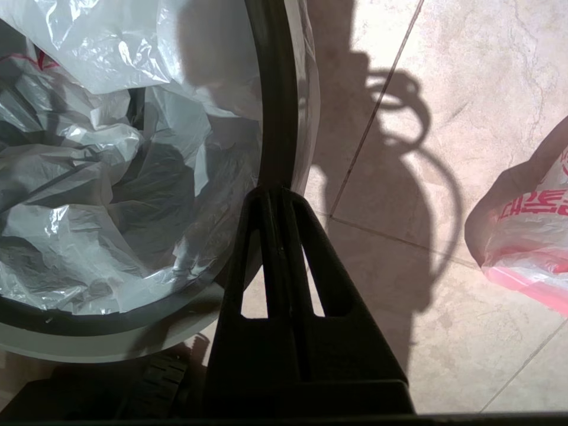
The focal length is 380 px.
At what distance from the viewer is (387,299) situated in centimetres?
48.3

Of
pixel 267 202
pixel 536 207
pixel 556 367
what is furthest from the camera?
pixel 556 367

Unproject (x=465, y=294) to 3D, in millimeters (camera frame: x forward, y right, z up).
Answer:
(467, 211, -96)

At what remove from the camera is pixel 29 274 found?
182 millimetres

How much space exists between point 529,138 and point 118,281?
384 millimetres

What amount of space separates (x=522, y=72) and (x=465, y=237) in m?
0.171

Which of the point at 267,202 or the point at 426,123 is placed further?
the point at 426,123

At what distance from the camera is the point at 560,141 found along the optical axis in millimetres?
376

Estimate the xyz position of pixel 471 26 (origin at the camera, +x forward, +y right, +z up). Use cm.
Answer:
(33.9, 15.9, 15.9)

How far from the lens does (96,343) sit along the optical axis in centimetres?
16.9

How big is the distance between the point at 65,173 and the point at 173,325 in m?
0.120

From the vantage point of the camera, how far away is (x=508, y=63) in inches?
13.79

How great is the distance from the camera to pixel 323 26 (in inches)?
13.84

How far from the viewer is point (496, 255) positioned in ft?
1.173

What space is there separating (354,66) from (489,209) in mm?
204

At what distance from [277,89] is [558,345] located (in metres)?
0.529

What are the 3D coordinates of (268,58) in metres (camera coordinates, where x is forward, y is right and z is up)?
(0.118, -0.005, 0.048)

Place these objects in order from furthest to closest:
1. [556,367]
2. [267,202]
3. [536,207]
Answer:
[556,367] > [536,207] > [267,202]

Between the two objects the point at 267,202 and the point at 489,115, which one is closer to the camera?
the point at 267,202

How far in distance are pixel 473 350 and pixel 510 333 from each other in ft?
0.155

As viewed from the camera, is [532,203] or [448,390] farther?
[448,390]

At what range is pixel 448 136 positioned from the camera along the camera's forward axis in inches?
15.17

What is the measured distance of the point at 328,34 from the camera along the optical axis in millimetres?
354
